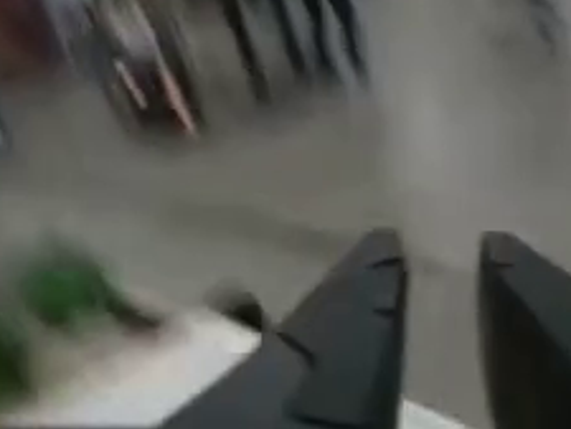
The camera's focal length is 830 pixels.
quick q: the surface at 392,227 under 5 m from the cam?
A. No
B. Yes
B

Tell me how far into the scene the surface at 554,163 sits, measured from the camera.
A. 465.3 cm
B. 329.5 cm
B

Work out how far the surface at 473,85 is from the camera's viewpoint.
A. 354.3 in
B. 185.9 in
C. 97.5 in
B

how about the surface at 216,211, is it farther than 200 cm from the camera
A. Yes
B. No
A

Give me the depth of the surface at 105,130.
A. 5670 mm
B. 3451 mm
A

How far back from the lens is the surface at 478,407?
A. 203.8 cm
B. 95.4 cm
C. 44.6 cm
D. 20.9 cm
A

